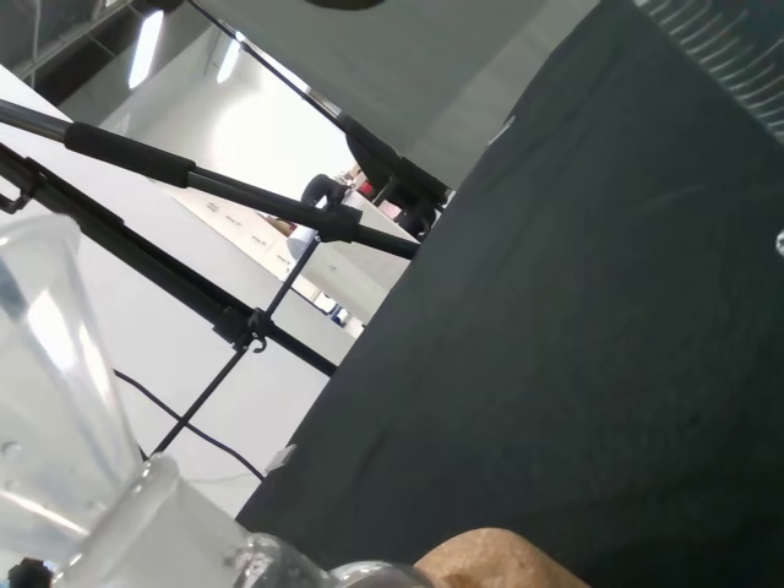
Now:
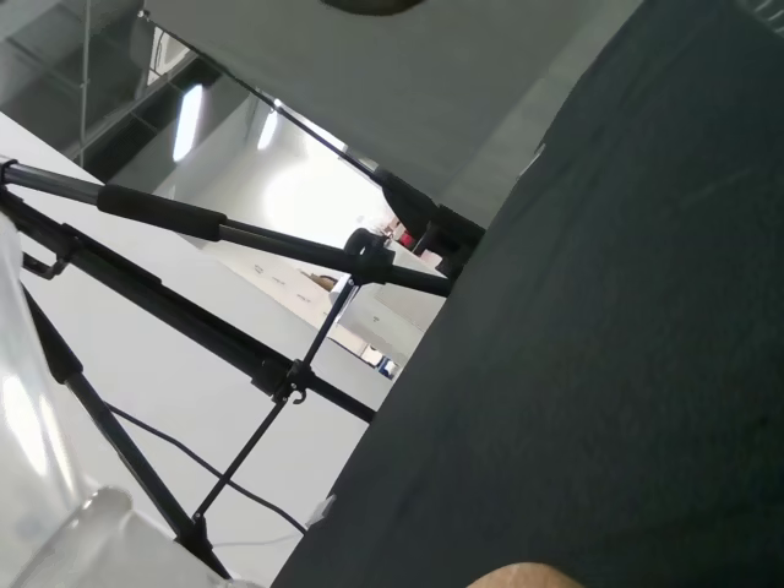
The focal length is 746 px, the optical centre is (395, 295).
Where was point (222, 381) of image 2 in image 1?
[174, 320]
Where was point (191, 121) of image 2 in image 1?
[150, 47]
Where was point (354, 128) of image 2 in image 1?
[322, 73]
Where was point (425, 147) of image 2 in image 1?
[393, 99]
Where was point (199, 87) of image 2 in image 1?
[160, 13]
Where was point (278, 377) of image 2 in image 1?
[240, 326]
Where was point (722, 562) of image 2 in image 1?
[650, 535]
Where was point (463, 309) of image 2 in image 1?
[427, 275]
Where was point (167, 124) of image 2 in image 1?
[124, 48]
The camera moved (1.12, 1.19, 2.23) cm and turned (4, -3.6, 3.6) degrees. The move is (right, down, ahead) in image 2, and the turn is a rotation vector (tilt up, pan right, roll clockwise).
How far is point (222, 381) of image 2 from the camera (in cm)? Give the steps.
Same point in image 1: (174, 320)
Lens distortion: small
Without the rotation = (174, 320) rotated by (-4, 3.6, -3.6) degrees = (227, 384)
Parallax in x = 227 - 222 = 5 px, too small to triangulate
Estimated depth ≈ 222.6 cm
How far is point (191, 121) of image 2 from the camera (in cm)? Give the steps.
Same point in image 1: (150, 47)
Lens distortion: small
Without the rotation = (150, 47) rotated by (-4, 3.6, -3.6) degrees = (192, 121)
Parallax in x = 192 - 191 = 1 px, too small to triangulate
Estimated depth ≈ 685.8 cm
